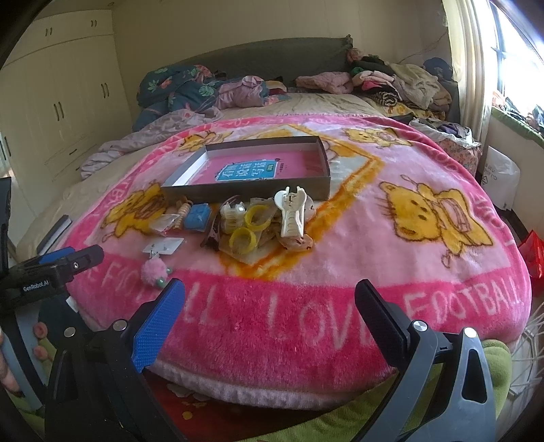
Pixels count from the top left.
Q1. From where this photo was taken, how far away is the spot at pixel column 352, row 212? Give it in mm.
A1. 292 millimetres.

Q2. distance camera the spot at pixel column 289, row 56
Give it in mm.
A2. 1584 millimetres.

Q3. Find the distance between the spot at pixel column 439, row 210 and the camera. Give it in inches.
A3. 10.6 inches.

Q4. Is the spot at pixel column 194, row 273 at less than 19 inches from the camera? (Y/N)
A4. Y.

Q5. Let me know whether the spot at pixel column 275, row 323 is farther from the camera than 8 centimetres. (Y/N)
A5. Y.

